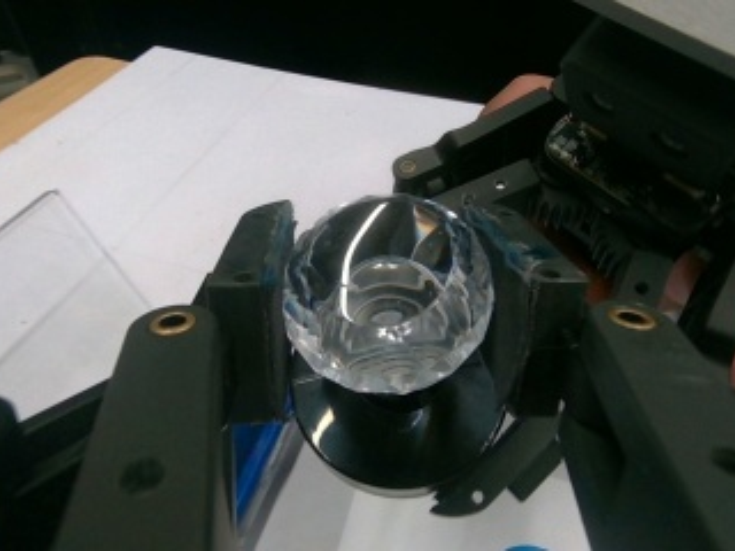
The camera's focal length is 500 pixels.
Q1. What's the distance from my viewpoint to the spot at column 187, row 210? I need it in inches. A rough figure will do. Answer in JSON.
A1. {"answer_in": 14}

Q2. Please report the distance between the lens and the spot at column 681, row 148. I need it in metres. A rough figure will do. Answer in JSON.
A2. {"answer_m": 0.12}

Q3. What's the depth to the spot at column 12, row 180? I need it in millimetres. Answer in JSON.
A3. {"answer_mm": 354}

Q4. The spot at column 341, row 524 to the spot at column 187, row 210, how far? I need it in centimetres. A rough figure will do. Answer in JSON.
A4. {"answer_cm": 23}

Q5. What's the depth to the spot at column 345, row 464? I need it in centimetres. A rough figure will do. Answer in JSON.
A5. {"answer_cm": 10}

